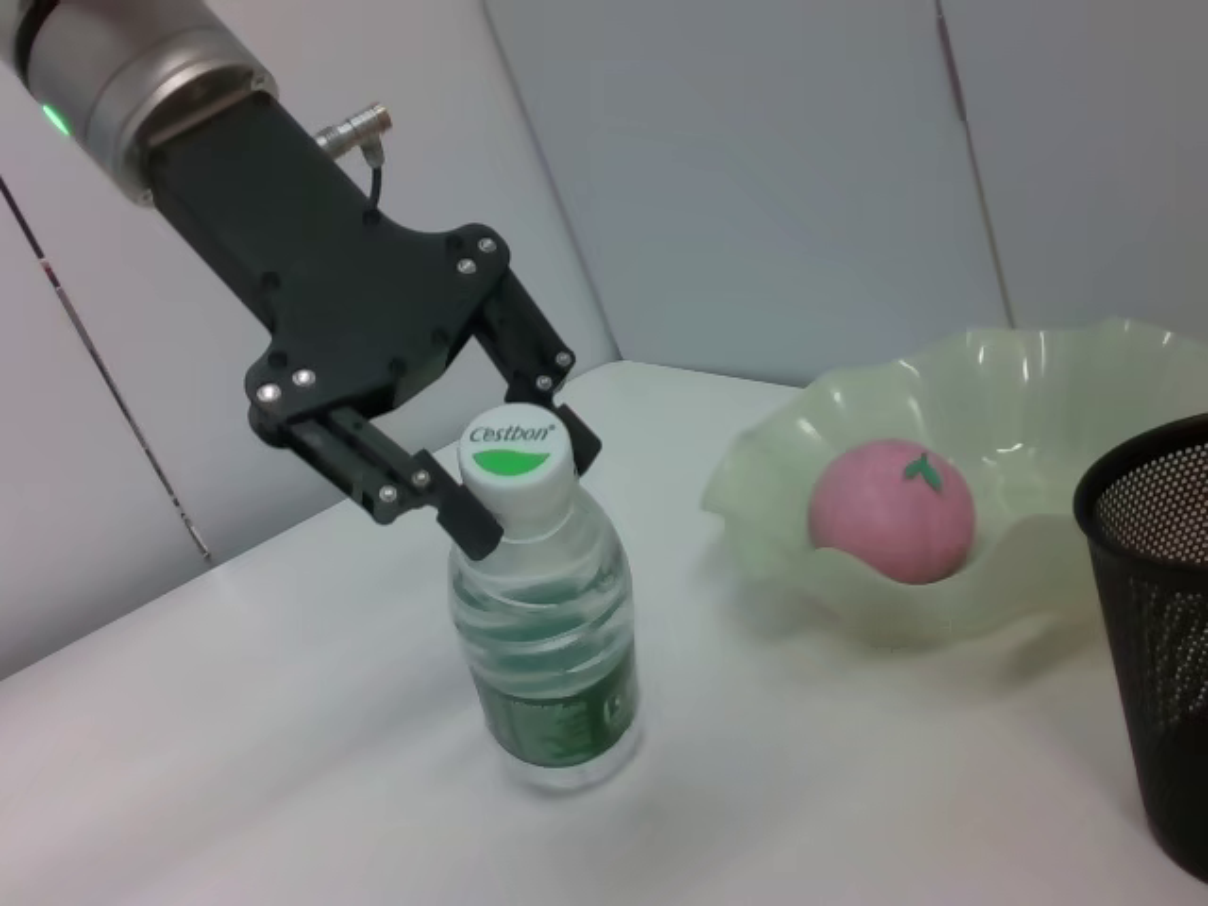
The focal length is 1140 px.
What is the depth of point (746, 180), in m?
0.691
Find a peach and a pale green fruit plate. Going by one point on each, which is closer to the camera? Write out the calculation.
Peach: at (891, 512), depth ~ 45.1 cm
Pale green fruit plate: at (982, 361), depth ~ 55.0 cm
Compare the depths: 45.1 < 55.0
Closer to the camera: peach
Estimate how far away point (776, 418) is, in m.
0.552
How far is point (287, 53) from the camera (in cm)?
79.0
